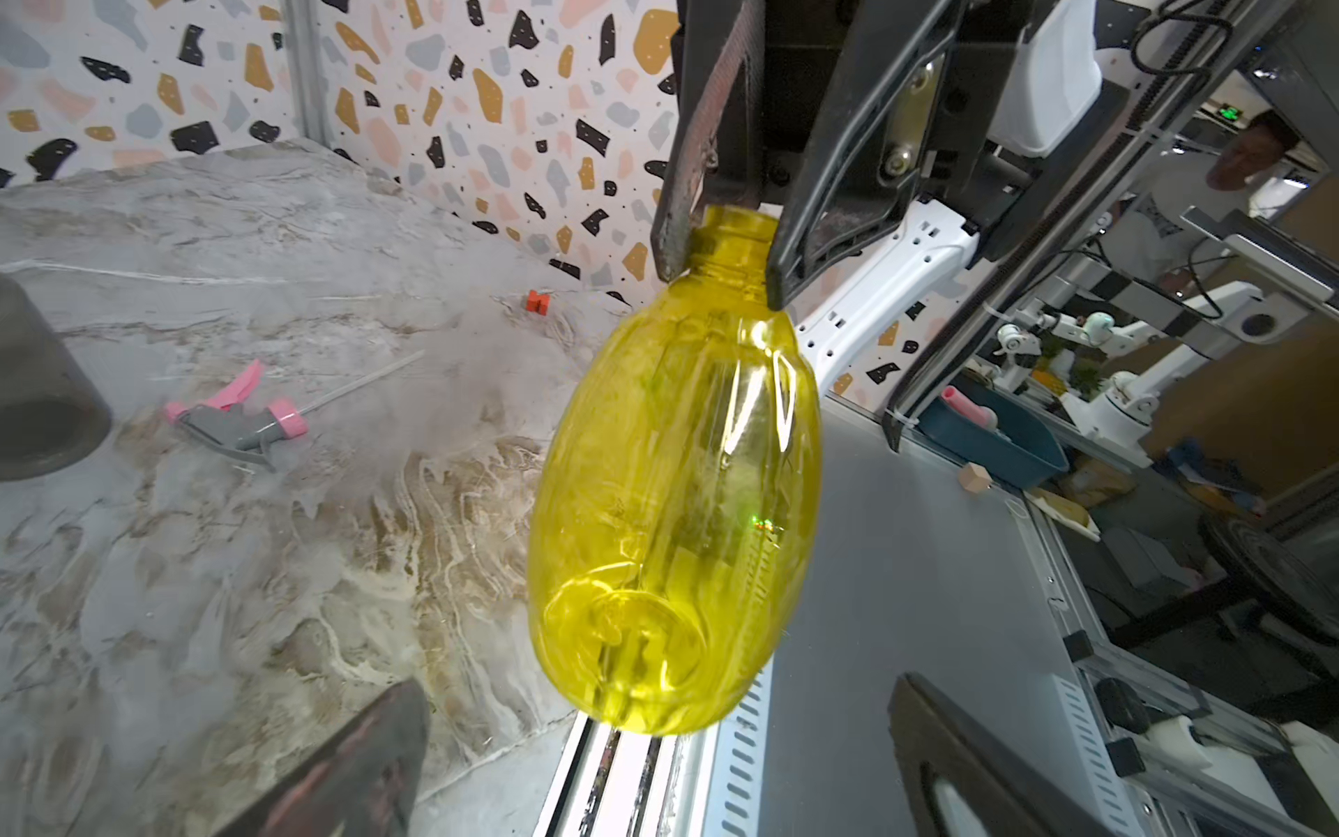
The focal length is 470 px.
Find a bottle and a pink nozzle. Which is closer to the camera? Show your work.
Bottle: at (676, 507), depth ≈ 12.1 cm
Pink nozzle: at (286, 413), depth ≈ 37.2 cm
Compare the depths: 12.1 < 37.2
Answer: bottle
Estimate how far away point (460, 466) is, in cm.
42.9
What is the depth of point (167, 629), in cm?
28.1
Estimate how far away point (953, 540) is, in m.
0.628
